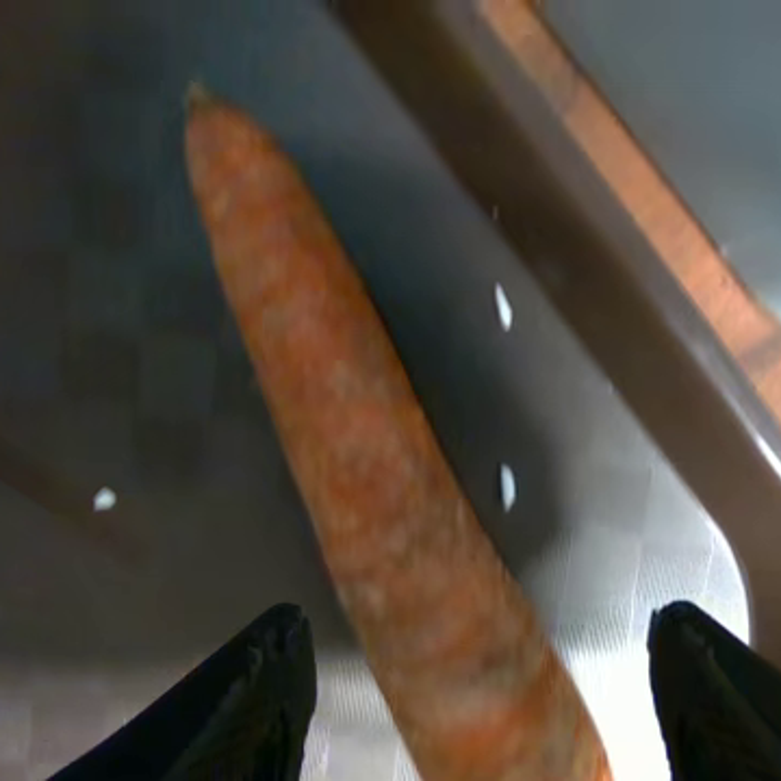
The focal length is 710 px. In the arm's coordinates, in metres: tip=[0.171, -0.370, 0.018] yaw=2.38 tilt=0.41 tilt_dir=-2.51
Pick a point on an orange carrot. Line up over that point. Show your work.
Orange carrot: pixel (363, 454)
Spot straight below the gripper: (468, 640)
Error right in the image ≈ -0.014 m
Error up in the image ≈ 0.025 m
Image right, in the arm's axes = (cos(yaw), sin(yaw)) = (cos(2.38), sin(2.38)) = (-0.724, 0.690)
Image up, in the arm's axes = (-sin(yaw), cos(yaw)) = (-0.690, -0.724)
Move = error right × image right + error up × image up = -0.014 × (-0.724, 0.690) + 0.025 × (-0.690, -0.724) = (-0.007, -0.028) m
Target = tip + move = (0.171, -0.370) + (-0.007, -0.028) = (0.164, -0.398) m
Distance to move = √((-0.007)² + (-0.028)²) = 0.029 m
Lined up to begin with (within 0.02 m)? 0.029 ≥ 0.02, so no
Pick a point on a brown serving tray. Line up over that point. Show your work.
Brown serving tray: pixel (688, 454)
Spot straight below the gripper: (468, 640)
Error right in the image ≈ 0.038 m
Error up in the image ≈ 0.022 m
Image right, in the arm's axes = (cos(yaw), sin(yaw)) = (cos(2.38), sin(2.38)) = (-0.724, 0.690)
Image up, in the arm's axes = (-sin(yaw), cos(yaw)) = (-0.690, -0.724)
Move = error right × image right + error up × image up = 0.038 × (-0.724, 0.690) + 0.022 × (-0.690, -0.724) = (-0.043, 0.010) m
Target = tip + move = (0.171, -0.370) + (-0.043, 0.010) = (0.128, -0.360) m
Distance to move = √((-0.043)² + 0.010²) = 0.044 m
Lined up to begin with (within 0.02 m)? 0.044 ≥ 0.02, so no
